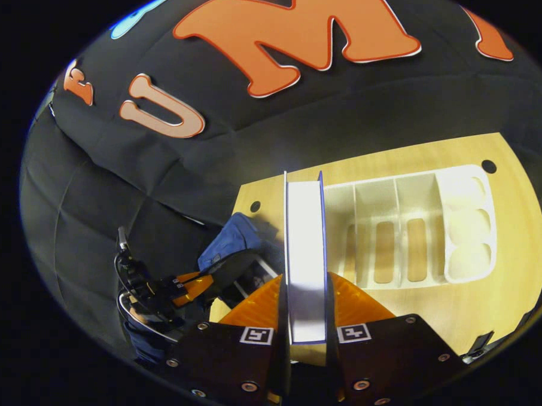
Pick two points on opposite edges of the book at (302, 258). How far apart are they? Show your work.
Physical size ≈ 3.2 cm
Endpoints: (285, 259), (325, 258)
Size in pixels = sqrt((325 - 285)^2 + (259 - 258)^2) = 40 px
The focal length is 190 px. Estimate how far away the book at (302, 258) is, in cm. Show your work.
Depth = focal length * physical size / size in pixels = 190 * 3.2 / 40 = 15.2 cm
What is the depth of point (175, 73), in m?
0.273
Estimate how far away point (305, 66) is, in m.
0.288
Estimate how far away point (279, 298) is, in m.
0.104
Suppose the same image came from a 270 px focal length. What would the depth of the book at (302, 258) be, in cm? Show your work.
Depth = focal length * physical size / size in pixels = 270 * 3.2 / 40 = 21.6 cm
